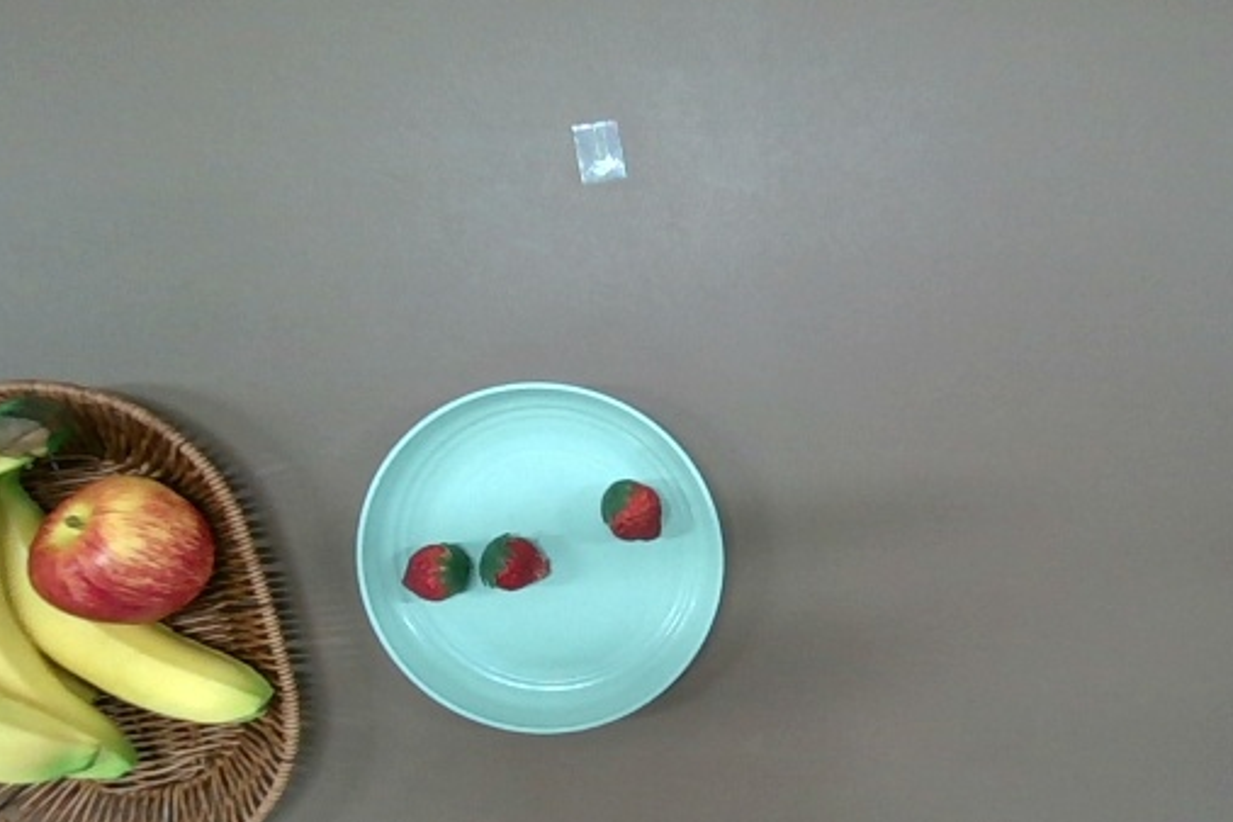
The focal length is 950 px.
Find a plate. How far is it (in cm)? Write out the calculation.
Location: (570, 652)
Endpoints: (358, 558), (723, 558)
Size in pixels = 723 - 358 = 365 px
Actual size ≈ 19.8 cm
Depth = focal length · actual size / size in pixels = 950 · 19.8 / 365 = 51.5 cm
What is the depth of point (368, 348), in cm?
51.2
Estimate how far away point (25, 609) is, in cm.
46.8
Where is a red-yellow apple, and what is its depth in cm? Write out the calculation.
Location: (125, 550)
Endpoints: (121, 475), (121, 621)
Size in pixels = 621 - 475 = 146 px
Actual size ≈ 7.2 cm
Depth = focal length · actual size / size in pixels = 950 · 7.2 / 146 = 46.8 cm
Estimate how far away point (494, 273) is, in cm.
50.8
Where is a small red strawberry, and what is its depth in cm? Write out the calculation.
Location: (628, 507)
Endpoints: (631, 480), (631, 541)
Size in pixels = 541 - 480 = 61 px
Actual size ≈ 3.3 cm
Depth = focal length · actual size / size in pixels = 950 · 3.3 / 61 = 51.4 cm
